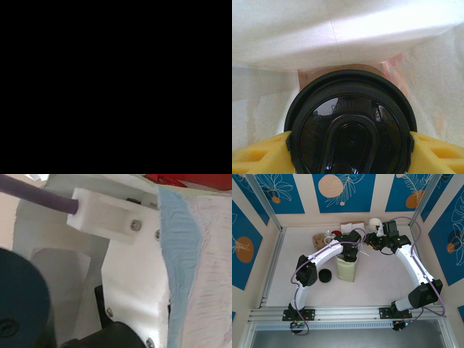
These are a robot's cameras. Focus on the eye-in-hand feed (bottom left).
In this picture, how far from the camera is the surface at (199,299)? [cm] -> 12.5cm
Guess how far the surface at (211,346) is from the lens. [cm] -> 13.1cm
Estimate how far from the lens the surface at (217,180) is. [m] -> 0.378m
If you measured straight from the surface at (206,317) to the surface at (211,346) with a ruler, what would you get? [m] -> 0.013m
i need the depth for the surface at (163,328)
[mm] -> 167mm
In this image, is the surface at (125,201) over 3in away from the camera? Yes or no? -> yes
